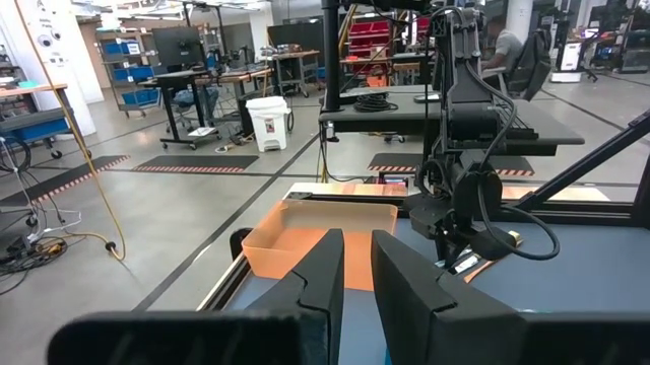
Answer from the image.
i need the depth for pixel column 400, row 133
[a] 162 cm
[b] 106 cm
b
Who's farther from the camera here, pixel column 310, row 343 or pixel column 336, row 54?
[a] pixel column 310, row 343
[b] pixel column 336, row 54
b
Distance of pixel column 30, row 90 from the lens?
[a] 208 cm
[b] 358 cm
b
